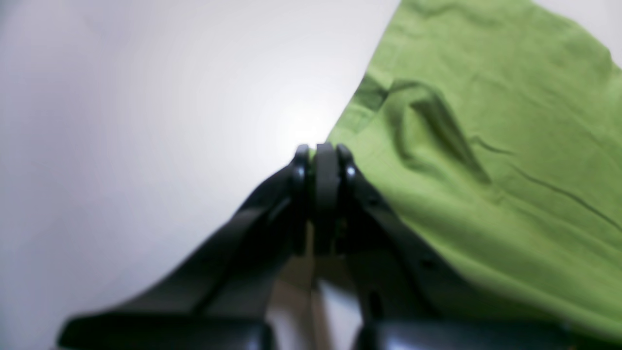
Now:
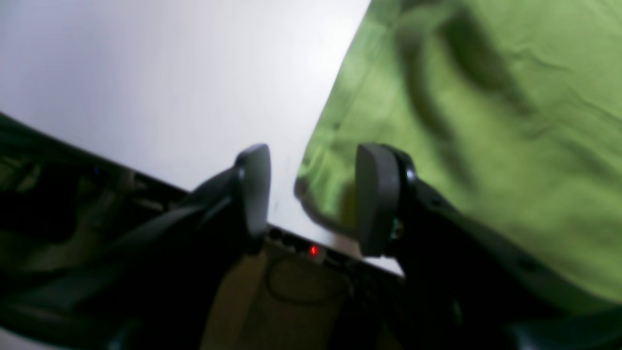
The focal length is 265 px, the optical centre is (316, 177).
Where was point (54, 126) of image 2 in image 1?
out of view
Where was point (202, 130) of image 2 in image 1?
out of view
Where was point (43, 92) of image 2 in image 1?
out of view
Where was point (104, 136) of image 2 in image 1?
out of view
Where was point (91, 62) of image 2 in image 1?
out of view
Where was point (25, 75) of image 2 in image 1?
out of view
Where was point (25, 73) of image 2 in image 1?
out of view
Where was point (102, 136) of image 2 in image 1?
out of view
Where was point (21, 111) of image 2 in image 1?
out of view
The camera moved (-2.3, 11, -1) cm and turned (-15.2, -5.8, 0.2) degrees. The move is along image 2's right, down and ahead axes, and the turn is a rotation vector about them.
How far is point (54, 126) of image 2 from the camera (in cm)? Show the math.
Same point in image 1: out of view, so can't triangulate
Depth by eye ≈ 15.6 cm
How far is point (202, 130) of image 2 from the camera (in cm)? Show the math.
Same point in image 1: out of view, so can't triangulate
Depth by eye ≈ 15.2 cm
